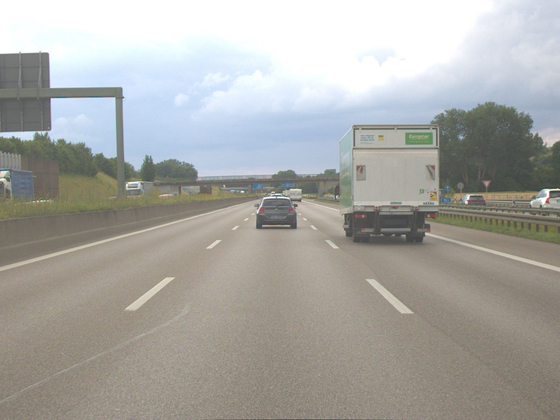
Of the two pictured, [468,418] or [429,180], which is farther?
[429,180]

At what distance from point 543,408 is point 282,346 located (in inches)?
150

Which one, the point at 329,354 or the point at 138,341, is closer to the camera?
the point at 329,354

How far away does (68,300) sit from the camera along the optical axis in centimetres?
1679

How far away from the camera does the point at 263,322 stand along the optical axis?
13956 millimetres

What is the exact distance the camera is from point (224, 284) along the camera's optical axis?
63.9 ft

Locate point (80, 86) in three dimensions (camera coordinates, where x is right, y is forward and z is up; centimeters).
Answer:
(-1088, 6535, 668)

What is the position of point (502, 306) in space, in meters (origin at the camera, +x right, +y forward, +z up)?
(2.94, 15.82, -1.27)

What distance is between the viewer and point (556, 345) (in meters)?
12.0

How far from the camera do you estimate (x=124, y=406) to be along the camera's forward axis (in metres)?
8.54

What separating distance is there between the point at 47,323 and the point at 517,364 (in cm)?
577

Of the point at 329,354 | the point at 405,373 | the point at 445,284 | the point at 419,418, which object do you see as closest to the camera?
the point at 419,418

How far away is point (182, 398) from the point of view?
29.0 ft

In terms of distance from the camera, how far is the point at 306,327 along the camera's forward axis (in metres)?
13.5

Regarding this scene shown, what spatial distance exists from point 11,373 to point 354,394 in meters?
3.00

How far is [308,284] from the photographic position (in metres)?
19.5

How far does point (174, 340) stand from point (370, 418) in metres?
4.44

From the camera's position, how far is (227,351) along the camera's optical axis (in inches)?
448

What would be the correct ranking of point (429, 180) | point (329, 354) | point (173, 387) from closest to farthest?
point (173, 387) < point (329, 354) < point (429, 180)

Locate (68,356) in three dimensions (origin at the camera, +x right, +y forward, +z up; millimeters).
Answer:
(-1935, 10995, -1335)

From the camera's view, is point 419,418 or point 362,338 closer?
point 419,418

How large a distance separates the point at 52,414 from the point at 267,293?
32.1 feet

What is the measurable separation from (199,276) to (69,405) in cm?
1265
